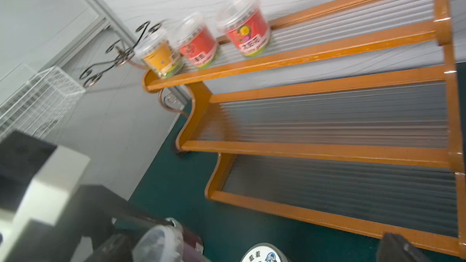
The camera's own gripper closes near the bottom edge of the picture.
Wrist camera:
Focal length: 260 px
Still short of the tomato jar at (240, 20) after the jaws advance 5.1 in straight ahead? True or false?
true
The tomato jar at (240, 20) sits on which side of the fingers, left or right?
That's left.
